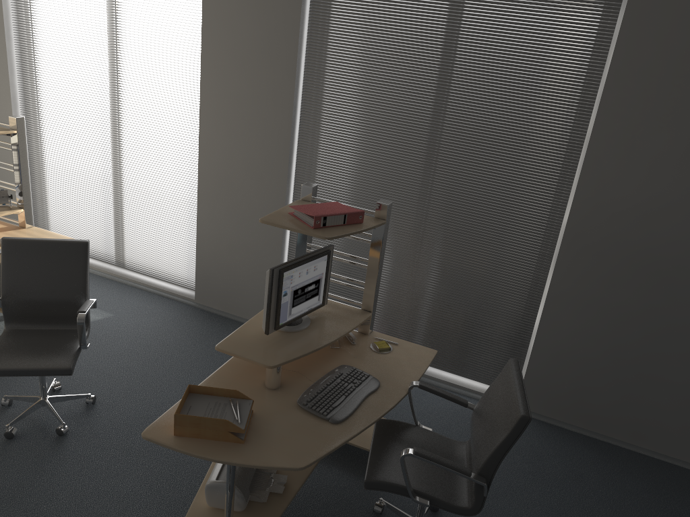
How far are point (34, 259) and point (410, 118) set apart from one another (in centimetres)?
254

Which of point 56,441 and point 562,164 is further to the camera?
point 562,164

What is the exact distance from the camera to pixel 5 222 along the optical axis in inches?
181

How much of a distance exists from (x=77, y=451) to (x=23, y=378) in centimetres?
88

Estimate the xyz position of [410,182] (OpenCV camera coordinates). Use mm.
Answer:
(457, -537, 4199)

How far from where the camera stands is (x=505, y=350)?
4314 millimetres

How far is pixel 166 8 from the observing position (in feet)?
14.8

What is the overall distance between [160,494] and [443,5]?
10.9 feet

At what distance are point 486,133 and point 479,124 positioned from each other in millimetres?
76

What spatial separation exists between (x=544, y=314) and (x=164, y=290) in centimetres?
323

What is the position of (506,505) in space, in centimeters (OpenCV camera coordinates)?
(93, 143, 346)

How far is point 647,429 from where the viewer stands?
402 cm

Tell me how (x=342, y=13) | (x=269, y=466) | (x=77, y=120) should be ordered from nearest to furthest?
(x=269, y=466) < (x=342, y=13) < (x=77, y=120)

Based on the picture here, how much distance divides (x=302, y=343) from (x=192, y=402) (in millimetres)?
668

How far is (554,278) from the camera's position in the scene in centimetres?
395

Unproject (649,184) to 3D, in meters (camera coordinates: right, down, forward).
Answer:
(1.81, -0.44, 3.55)

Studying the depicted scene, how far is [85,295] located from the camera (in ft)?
12.0

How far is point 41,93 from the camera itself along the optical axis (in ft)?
17.3

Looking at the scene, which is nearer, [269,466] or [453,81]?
[269,466]

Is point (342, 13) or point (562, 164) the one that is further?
point (342, 13)

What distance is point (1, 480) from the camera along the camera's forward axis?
126 inches

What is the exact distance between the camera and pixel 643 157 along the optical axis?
3.52m

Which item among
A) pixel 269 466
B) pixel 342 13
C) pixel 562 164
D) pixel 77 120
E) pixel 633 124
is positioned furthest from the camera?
pixel 77 120
